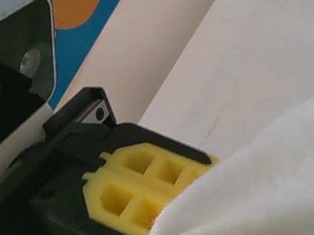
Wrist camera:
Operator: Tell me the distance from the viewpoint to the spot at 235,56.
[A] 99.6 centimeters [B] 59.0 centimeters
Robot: B
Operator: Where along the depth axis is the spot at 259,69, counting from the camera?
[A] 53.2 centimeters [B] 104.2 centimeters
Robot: A
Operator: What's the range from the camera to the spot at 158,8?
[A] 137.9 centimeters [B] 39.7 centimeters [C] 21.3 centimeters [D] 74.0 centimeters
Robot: D
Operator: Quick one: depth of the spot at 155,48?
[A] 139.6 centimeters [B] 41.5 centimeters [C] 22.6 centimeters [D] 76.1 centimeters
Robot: D
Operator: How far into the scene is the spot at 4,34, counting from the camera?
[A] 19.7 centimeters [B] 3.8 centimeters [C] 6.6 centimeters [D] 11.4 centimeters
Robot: D
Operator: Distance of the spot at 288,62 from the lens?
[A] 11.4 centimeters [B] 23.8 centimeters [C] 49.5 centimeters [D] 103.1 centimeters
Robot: C
